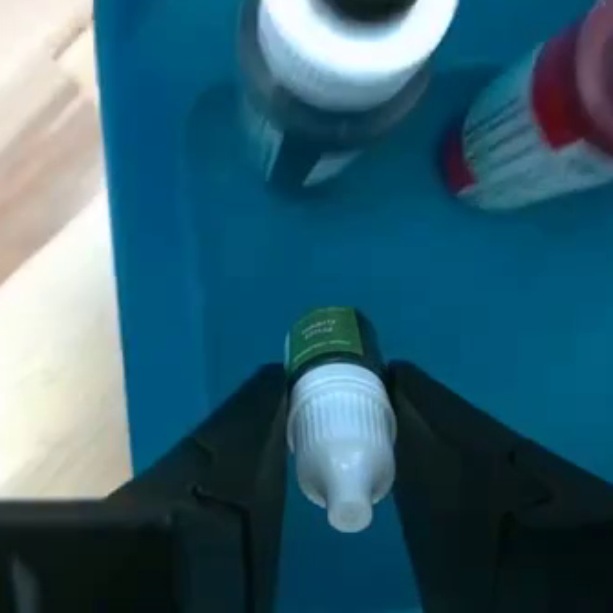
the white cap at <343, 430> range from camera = 9 cm
